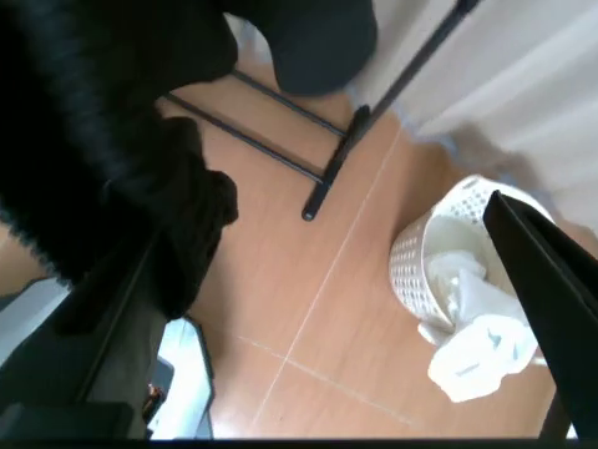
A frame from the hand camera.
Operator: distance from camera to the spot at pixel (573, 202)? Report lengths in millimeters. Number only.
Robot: 1247
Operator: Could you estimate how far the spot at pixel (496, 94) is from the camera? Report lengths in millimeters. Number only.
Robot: 961
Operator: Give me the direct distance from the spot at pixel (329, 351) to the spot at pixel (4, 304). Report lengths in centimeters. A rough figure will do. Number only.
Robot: 81
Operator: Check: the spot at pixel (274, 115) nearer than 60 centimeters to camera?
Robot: Nope.
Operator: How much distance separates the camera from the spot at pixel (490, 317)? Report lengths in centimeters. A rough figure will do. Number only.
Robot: 87
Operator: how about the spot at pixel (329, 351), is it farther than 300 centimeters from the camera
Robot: Nope.
